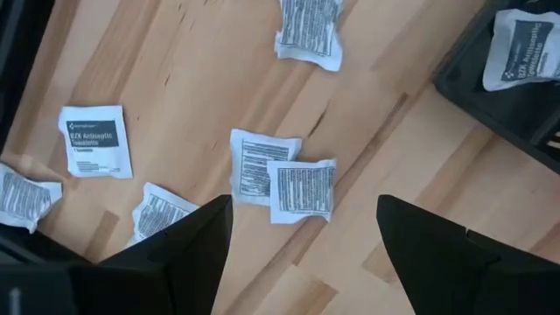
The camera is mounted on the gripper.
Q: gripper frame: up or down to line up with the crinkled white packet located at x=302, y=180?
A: Down
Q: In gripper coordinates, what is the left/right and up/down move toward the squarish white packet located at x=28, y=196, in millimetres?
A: 217 millimetres left, 50 millimetres down
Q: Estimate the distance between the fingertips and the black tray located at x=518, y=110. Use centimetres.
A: About 16.9 centimetres
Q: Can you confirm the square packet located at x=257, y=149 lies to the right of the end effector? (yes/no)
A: No
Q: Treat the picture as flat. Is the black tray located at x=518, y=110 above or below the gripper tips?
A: Above
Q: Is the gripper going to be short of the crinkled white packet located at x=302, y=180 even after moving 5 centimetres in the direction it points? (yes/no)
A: Yes
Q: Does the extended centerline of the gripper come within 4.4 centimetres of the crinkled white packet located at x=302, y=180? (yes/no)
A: Yes
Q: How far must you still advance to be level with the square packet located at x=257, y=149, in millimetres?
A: About 102 millimetres
